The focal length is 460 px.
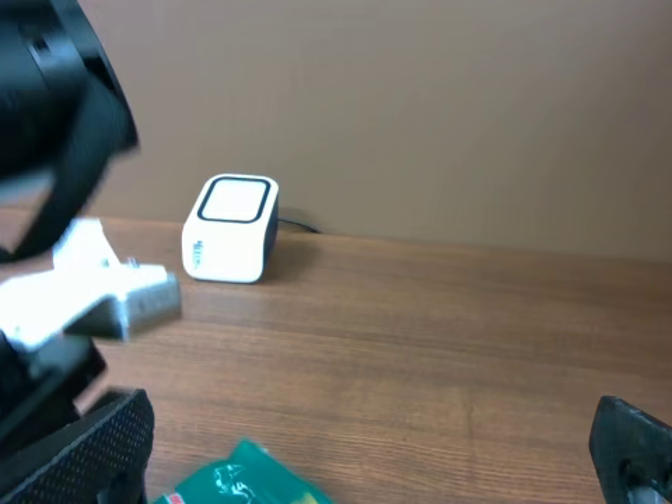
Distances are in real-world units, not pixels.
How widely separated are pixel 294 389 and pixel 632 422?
312 millimetres

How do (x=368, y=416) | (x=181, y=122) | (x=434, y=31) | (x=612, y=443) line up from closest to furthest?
(x=612, y=443) → (x=368, y=416) → (x=434, y=31) → (x=181, y=122)

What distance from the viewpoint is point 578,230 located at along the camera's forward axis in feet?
1.96

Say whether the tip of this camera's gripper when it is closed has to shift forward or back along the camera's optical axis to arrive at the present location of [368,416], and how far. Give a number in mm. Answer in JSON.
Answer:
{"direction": "forward", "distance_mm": 245}

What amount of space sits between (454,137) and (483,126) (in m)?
0.04

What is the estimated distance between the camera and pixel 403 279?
534mm

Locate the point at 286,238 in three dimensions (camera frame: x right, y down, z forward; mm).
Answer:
(-66, -18, 629)

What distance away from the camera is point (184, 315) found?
0.46 m

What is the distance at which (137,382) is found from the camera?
1.214ft

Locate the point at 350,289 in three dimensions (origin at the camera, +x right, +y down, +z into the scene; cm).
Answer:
(1.8, 4.2, 51.1)

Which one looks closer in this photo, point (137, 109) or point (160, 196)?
point (137, 109)

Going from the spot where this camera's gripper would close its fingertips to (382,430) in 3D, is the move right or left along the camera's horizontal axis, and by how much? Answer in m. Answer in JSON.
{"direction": "right", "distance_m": 0.027}

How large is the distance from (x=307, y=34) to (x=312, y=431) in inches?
17.39

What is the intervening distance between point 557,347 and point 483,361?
8.2cm

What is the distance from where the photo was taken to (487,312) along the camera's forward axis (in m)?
0.47

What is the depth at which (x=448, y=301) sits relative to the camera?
490mm

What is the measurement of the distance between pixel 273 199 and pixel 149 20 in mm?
264

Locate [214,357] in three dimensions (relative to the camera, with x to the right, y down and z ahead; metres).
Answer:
(-0.103, 0.091, 0.399)

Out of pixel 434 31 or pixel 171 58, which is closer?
pixel 434 31

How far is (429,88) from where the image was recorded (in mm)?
547

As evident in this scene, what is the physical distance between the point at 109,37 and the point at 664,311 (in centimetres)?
73.3

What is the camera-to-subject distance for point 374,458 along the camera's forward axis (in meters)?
0.31

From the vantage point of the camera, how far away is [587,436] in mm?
322

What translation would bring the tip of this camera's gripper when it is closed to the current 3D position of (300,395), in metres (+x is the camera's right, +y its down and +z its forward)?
(-0.035, 0.078, 0.265)

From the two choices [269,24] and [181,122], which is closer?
[269,24]

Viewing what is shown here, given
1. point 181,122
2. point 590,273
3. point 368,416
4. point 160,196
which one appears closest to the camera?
point 368,416

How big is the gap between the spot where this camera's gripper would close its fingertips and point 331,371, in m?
0.30
